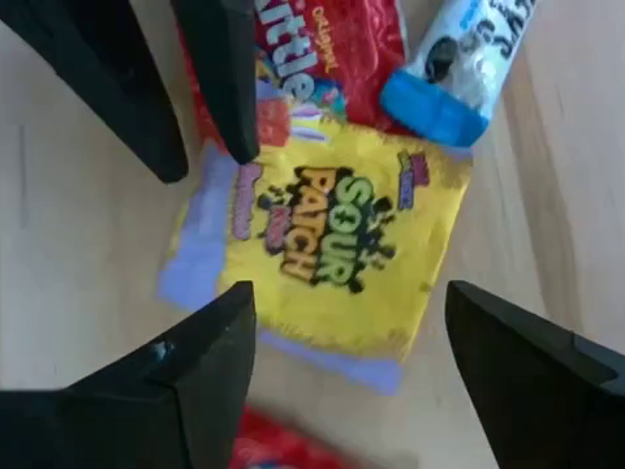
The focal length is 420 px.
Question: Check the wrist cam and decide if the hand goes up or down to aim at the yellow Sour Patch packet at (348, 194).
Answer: Up.

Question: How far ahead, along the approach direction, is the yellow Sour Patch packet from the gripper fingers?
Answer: Approximately 2.4 cm.

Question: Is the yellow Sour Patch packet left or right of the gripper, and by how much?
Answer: 0.3 cm left.

